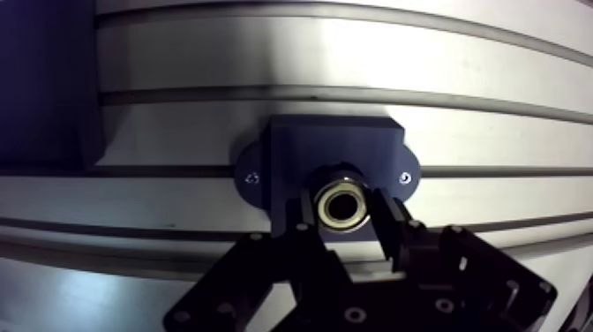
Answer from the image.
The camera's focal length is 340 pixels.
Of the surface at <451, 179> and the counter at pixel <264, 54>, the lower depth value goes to the counter at pixel <264, 54>.
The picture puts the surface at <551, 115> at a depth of 20.6 cm.
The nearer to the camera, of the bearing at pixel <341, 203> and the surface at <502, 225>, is the bearing at pixel <341, 203>.
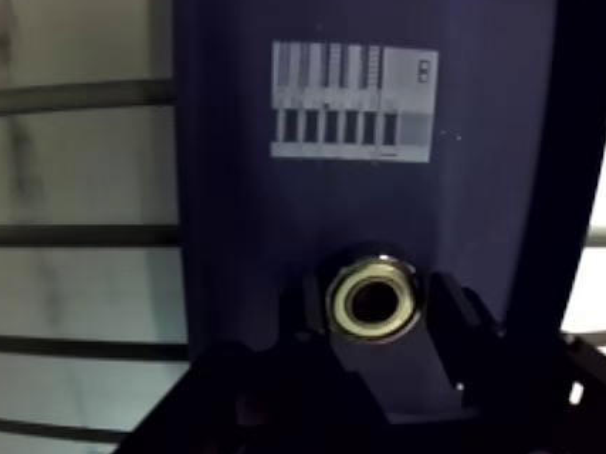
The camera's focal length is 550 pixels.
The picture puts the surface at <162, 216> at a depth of 18.0 cm.
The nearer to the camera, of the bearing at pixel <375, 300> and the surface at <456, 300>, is the surface at <456, 300>.
